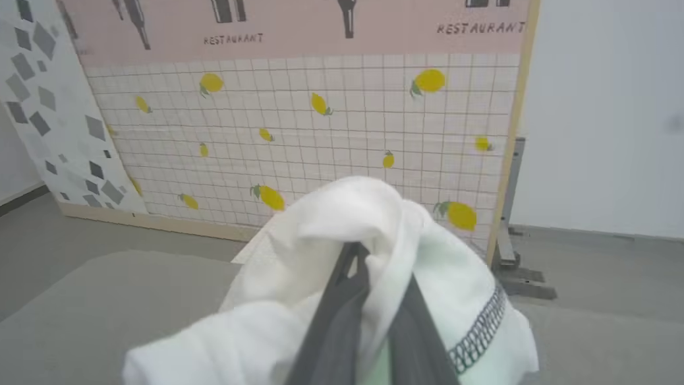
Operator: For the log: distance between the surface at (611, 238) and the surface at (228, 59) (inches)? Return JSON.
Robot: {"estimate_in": 49.1}
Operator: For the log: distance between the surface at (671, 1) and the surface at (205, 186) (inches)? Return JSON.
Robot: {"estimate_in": 53.1}
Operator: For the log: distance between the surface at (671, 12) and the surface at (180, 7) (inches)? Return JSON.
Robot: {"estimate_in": 45.9}
